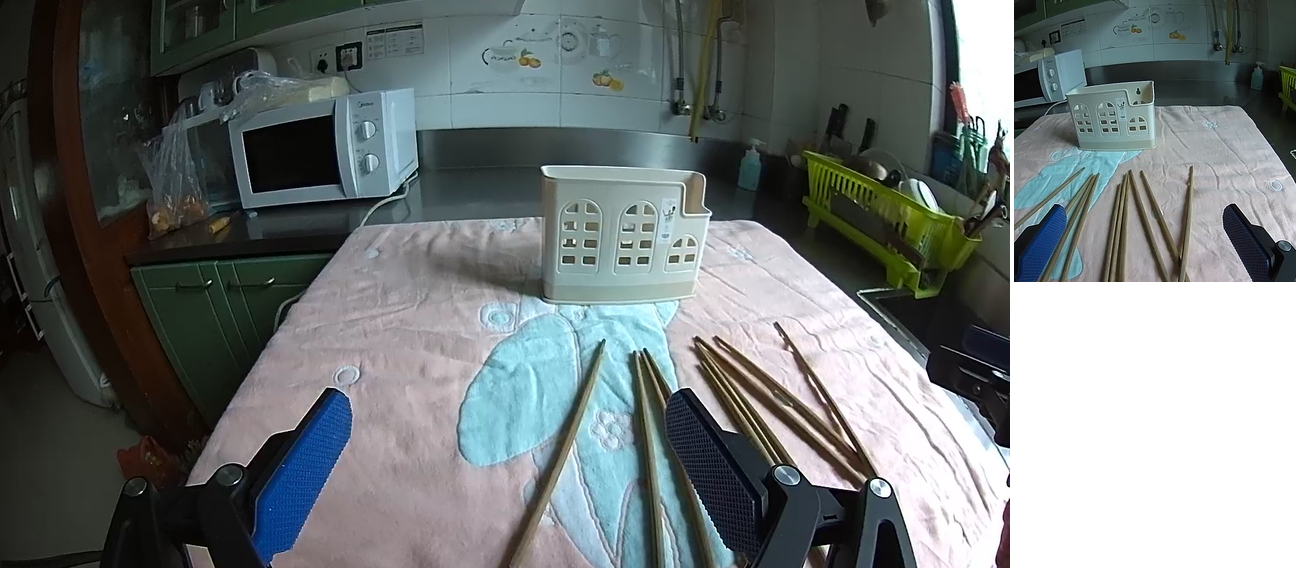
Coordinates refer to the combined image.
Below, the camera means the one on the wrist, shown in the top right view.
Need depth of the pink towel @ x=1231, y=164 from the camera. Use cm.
37.5
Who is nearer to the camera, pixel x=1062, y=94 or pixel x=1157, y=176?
pixel x=1157, y=176
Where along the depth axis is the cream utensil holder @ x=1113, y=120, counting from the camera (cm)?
41.1
